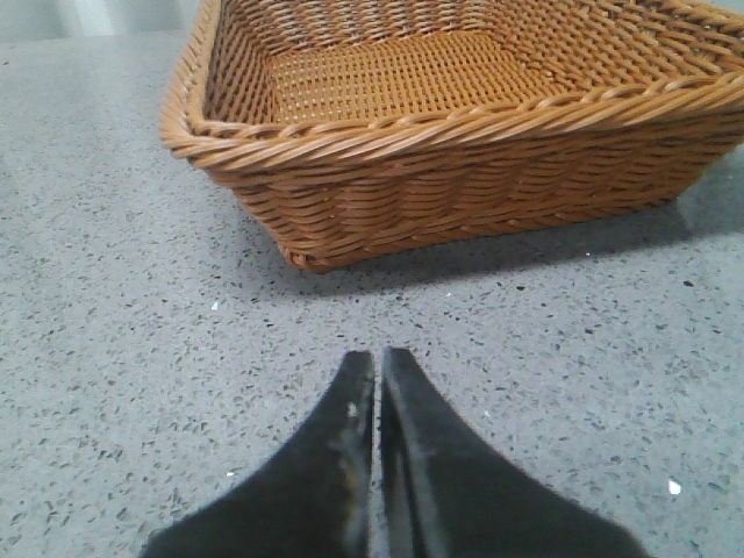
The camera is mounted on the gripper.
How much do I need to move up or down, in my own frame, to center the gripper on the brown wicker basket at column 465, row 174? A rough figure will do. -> Up 0.03 meters
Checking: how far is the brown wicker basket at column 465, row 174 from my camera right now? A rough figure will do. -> 0.19 meters
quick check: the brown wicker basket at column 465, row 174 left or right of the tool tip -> Right
